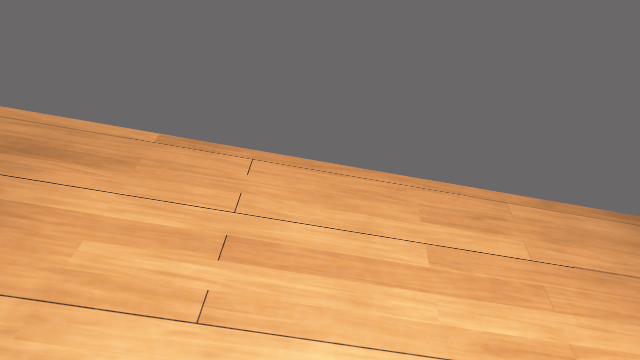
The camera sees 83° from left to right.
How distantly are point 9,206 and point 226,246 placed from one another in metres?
0.881

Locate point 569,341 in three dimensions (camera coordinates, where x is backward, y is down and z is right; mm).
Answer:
(-1413, 630, 974)

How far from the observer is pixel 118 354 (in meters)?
1.122

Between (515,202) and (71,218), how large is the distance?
7.068 ft

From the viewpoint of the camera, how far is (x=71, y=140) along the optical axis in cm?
179.6

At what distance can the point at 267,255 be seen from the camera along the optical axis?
1.482m

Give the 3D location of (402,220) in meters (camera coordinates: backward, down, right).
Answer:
(-1.758, 0.197, 0.400)

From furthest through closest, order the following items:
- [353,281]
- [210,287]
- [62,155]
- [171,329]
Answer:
[62,155]
[353,281]
[210,287]
[171,329]

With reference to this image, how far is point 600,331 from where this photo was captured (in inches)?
57.90

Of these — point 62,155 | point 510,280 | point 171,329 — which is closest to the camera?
point 171,329

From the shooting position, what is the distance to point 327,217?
5.551ft

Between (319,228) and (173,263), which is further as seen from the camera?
(319,228)

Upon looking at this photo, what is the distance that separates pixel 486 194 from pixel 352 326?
1.162 meters

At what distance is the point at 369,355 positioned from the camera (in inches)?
49.07

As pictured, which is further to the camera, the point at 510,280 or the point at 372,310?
the point at 510,280

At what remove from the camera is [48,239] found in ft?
4.510

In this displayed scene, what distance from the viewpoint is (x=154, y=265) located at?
1366 millimetres

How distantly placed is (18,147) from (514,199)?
2538mm

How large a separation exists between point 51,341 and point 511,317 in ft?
5.354

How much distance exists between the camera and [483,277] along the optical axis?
1579mm

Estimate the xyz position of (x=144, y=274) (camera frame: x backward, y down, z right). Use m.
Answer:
(-1.333, 0.348, -0.646)

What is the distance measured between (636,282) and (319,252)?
1512 millimetres

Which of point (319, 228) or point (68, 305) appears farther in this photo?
point (319, 228)
